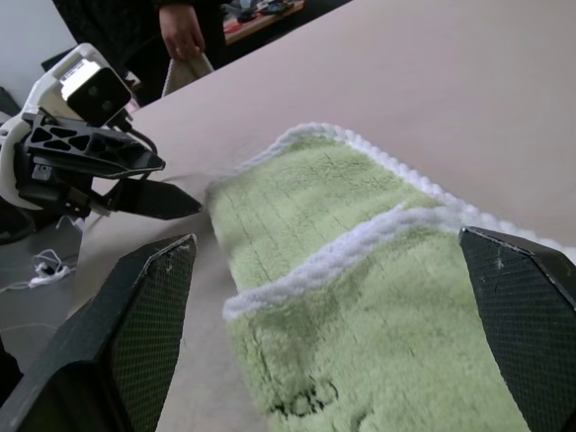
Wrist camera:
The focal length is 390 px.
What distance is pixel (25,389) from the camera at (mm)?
About 53 millimeters from the camera.
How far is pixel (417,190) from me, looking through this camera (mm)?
205 millimeters.
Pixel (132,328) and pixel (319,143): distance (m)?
Looks like 0.249 meters.
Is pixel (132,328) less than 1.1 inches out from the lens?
no
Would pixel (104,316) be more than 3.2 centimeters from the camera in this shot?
yes
